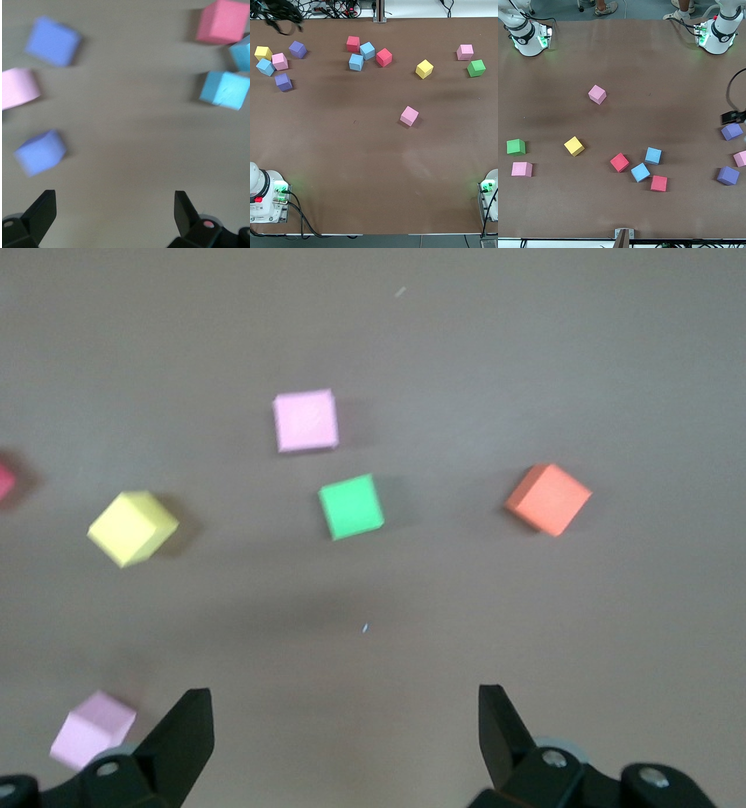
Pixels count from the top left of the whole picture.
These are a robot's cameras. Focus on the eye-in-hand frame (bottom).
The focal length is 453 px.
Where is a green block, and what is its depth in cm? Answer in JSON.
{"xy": [350, 505], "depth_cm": 52.9}
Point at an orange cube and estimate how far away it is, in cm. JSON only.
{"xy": [548, 498], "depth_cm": 51.9}
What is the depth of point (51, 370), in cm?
58.1
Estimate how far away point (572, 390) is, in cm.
55.8
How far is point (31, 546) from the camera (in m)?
0.609
